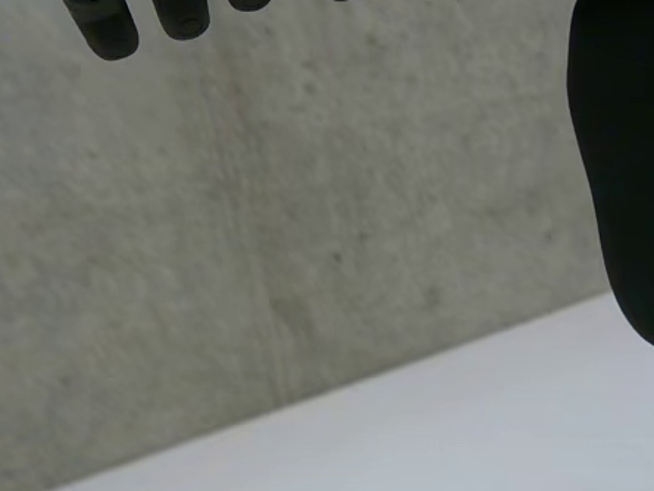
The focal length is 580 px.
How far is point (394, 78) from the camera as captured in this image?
2.335 feet

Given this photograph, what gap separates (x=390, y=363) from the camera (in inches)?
28.12

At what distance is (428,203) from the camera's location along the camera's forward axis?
72.9 cm

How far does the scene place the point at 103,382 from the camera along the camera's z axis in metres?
0.611

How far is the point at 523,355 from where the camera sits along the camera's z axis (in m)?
0.679

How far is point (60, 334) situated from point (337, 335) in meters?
0.295

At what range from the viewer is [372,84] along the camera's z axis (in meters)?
0.702

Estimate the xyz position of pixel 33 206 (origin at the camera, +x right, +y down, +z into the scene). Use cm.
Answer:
(-29.0, -3.9, 58.7)

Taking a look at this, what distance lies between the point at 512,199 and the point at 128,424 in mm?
541

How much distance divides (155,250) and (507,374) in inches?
16.03

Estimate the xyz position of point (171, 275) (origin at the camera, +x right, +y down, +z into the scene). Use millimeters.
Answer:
(-166, 32, 631)

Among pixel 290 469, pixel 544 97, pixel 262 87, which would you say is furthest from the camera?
pixel 544 97

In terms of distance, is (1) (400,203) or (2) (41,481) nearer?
(2) (41,481)

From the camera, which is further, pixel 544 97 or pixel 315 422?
pixel 544 97

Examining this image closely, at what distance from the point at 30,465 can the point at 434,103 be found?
1.972ft

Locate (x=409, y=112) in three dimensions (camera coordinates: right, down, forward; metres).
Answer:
(0.104, -0.169, 0.719)

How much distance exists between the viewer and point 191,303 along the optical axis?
2.095ft

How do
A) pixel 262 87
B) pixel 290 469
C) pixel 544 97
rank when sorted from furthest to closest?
pixel 544 97 > pixel 262 87 > pixel 290 469

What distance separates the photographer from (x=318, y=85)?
2.232 ft

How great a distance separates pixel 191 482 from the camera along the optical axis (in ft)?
1.785

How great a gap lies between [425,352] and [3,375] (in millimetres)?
461

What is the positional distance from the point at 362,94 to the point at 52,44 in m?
0.339

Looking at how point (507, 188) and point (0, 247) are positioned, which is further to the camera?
point (507, 188)
